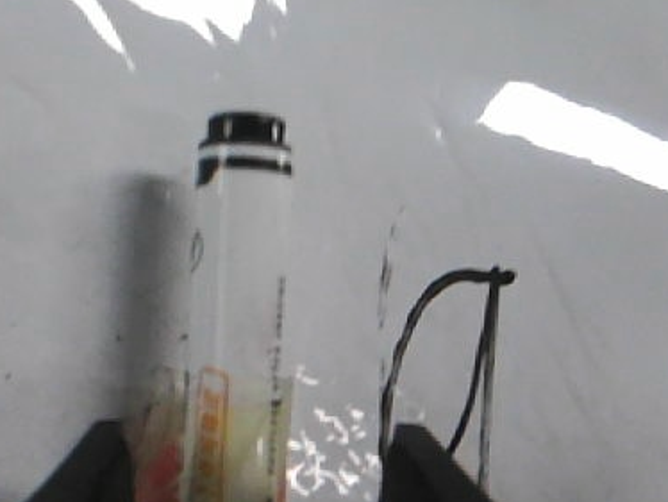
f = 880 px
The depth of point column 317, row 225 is 16.7 centimetres.
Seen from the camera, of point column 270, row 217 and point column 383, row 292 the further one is point column 383, row 292.
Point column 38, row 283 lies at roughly 13.2 centimetres from the camera.
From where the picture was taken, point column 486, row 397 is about 20.0 centimetres away.
